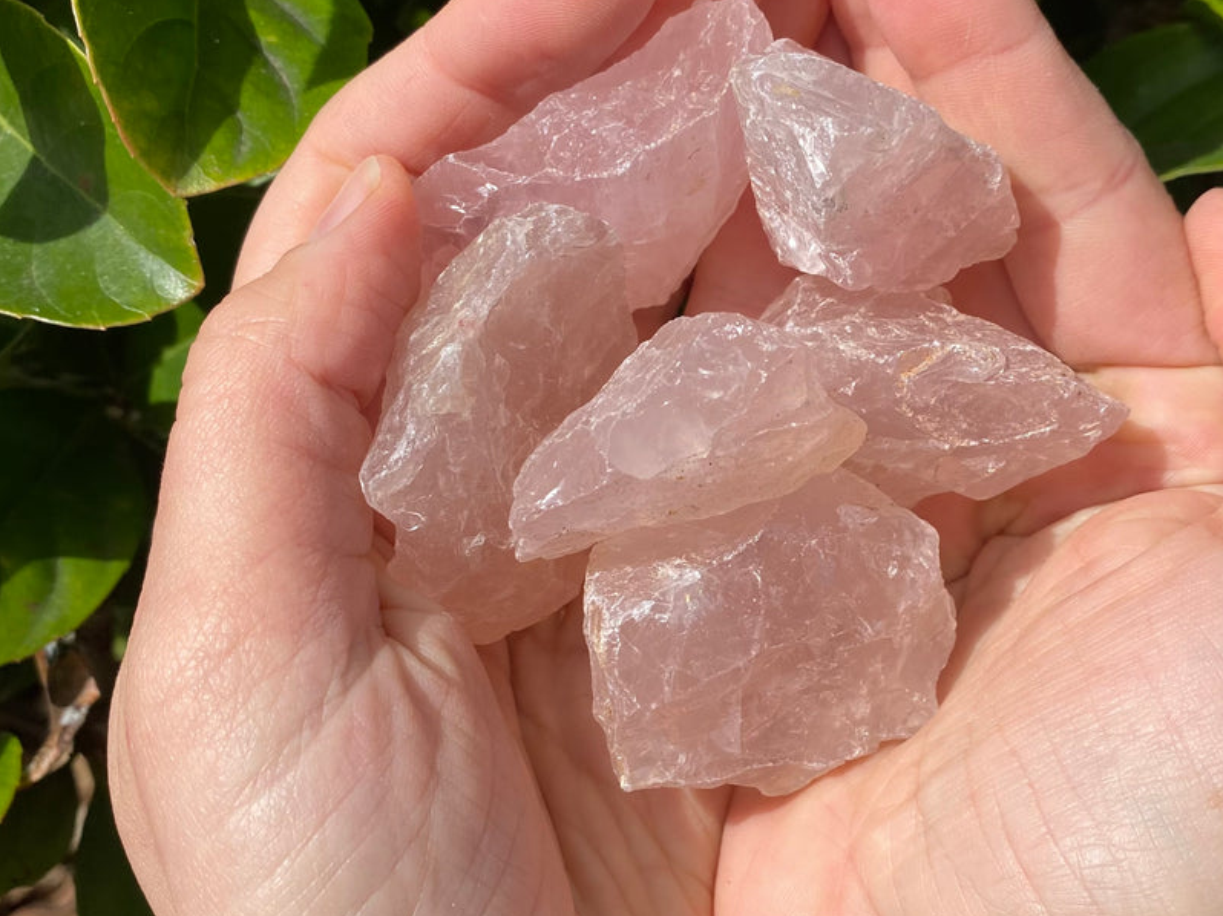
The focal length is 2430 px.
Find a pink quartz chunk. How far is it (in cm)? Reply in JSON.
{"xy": [494, 408], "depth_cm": 29.3}
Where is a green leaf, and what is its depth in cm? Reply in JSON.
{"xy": [201, 32], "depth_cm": 29.6}
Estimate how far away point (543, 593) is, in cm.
30.4
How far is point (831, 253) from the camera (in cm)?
30.3
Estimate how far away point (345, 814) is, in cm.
26.3
